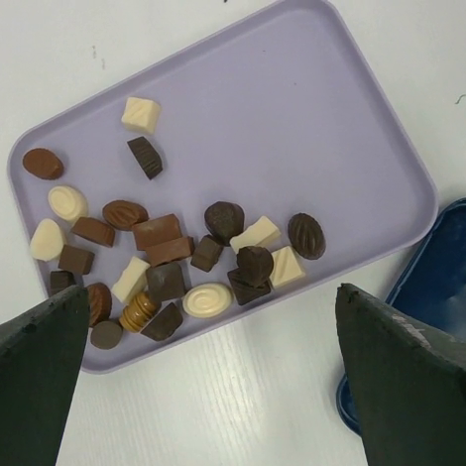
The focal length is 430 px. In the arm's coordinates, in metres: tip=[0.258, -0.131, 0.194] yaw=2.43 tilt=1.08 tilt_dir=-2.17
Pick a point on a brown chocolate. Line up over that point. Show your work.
Brown chocolate: at (42, 163)
Going straight down, the gripper lands at: (264, 307)
Gap right in the picture ~ -0.183 m
Gap up in the picture ~ 0.123 m
Picture right, in the arm's axes = (cos(yaw), sin(yaw)) = (cos(2.43), sin(2.43)) = (-0.757, 0.653)
Picture up, in the arm's axes = (-sin(yaw), cos(yaw)) = (-0.653, -0.757)
Move = gap right * picture right + gap up * picture up = -0.183 * (-0.757, 0.653) + 0.123 * (-0.653, -0.757) = (0.058, -0.213) m
Target = tip + move = (0.258, -0.131) + (0.058, -0.213) = (0.316, -0.344) m
Length of the move = sqrt(0.058**2 + (-0.213)**2) = 0.221 m
Lined up before the move (within 0.02 m)? 0.221 >= 0.02, so no
